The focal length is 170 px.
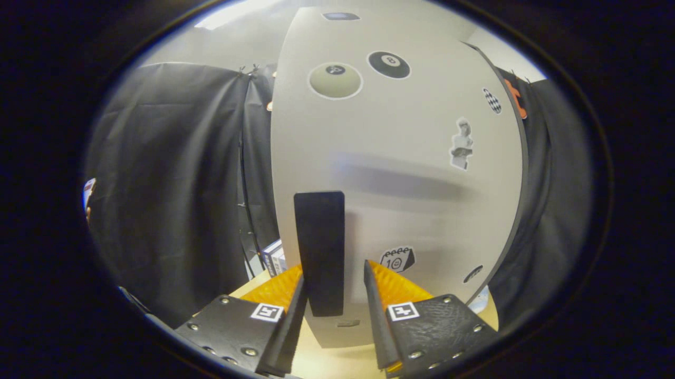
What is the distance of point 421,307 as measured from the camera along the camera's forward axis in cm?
6.4

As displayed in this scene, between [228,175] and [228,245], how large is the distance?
1.311 ft

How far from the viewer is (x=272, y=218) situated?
30.81 inches

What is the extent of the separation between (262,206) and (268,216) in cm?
6.5

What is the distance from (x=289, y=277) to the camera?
11.1 centimetres

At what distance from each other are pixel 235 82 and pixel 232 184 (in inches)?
25.53

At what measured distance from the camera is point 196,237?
544mm

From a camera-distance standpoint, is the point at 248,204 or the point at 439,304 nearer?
the point at 439,304

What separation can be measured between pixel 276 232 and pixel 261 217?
0.117 metres

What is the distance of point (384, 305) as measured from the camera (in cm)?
7.7

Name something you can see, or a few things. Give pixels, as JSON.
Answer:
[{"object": "pale wooden tabletop", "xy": [337, 362]}, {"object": "black vertical handle", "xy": [319, 252]}, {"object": "white cabinet door", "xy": [395, 173]}]

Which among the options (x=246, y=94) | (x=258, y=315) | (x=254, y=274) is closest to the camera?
(x=258, y=315)

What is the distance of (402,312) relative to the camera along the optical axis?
6.3 centimetres

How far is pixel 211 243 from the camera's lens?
616 millimetres

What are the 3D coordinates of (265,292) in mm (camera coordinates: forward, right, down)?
(86, -48, 70)

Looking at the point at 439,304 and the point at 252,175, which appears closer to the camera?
the point at 439,304

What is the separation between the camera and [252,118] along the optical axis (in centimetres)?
71.0

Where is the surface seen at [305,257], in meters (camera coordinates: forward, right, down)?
(0.112, -0.025, 0.049)
